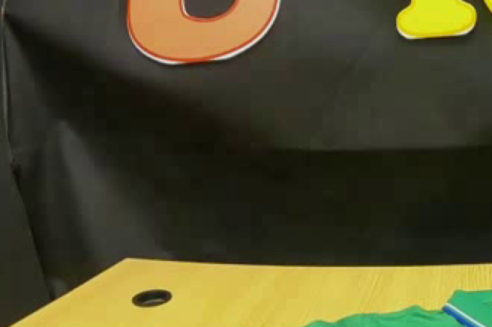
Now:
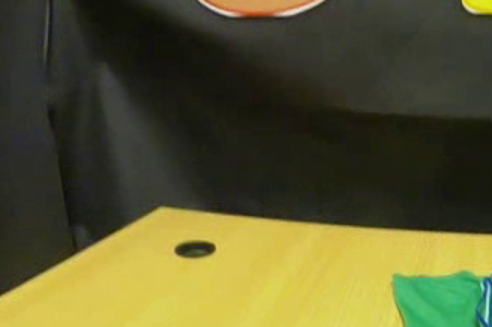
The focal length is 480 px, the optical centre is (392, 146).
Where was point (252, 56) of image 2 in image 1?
[197, 102]
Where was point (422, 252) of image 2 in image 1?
[376, 289]
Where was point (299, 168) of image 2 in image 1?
[251, 210]
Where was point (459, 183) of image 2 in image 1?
[412, 215]
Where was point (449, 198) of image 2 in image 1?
[403, 231]
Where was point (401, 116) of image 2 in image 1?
[344, 151]
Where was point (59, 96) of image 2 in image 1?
[24, 150]
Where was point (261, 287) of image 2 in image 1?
out of view
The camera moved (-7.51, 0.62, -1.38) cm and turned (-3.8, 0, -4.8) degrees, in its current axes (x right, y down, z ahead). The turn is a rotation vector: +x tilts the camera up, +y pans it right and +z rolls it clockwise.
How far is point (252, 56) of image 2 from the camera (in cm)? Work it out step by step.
Match in image 1: (197, 102)
Lens distortion: too large to triangulate
Estimated depth ≈ 65.1 cm
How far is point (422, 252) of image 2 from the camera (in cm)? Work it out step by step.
Match in image 1: (376, 289)
Lens distortion: too large to triangulate
Estimated depth ≈ 62.9 cm
